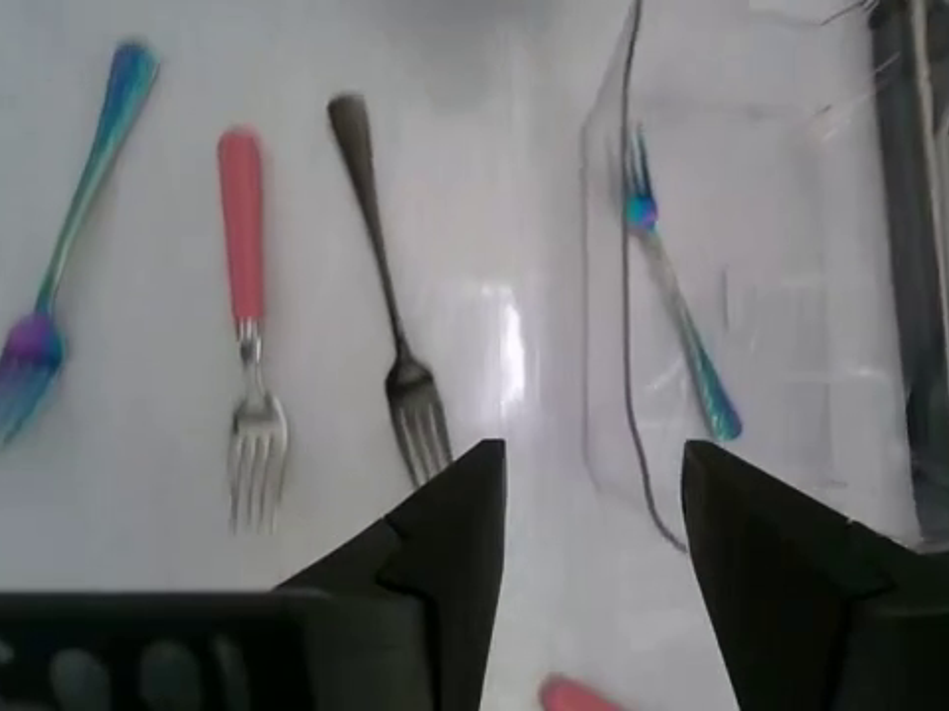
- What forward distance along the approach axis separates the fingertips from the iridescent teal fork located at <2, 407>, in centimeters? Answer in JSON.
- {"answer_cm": 15.9}
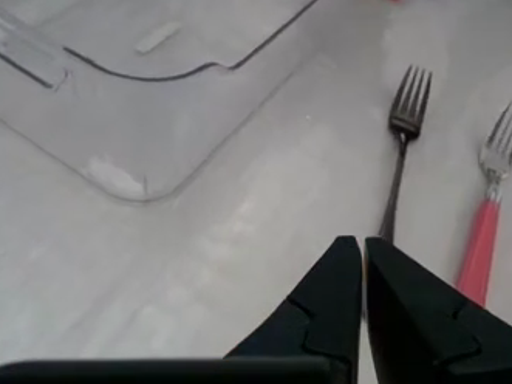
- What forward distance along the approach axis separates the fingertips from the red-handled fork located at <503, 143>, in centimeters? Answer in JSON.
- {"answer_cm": 31.3}
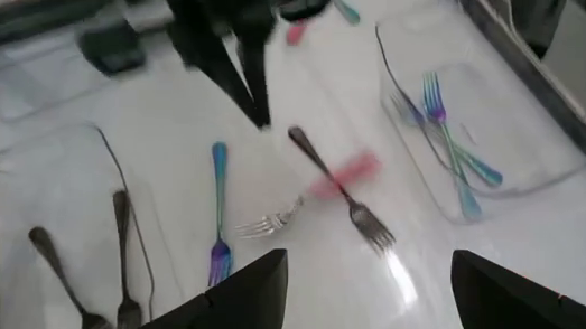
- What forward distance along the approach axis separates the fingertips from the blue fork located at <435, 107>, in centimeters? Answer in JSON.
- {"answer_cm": 41.6}
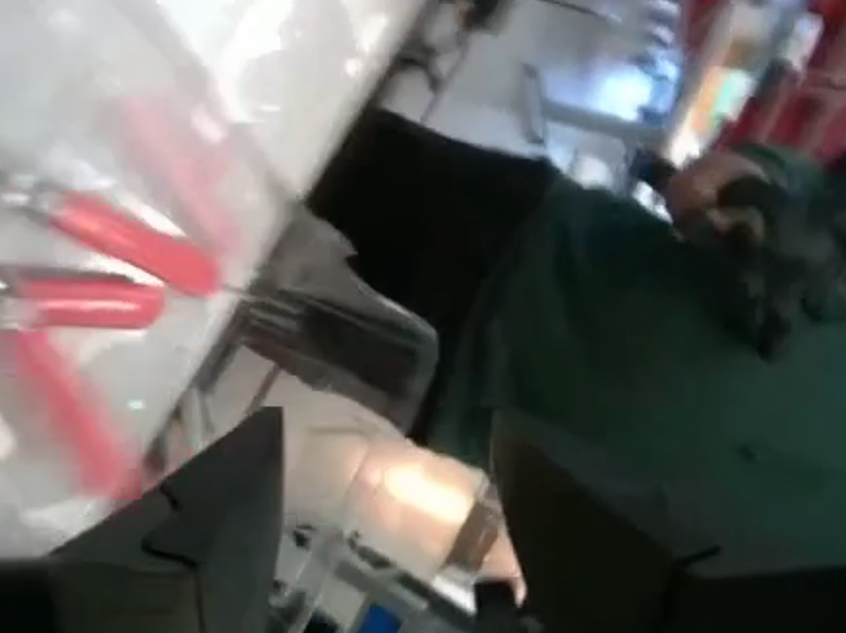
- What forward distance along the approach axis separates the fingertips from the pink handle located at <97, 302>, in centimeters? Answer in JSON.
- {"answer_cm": 15.7}
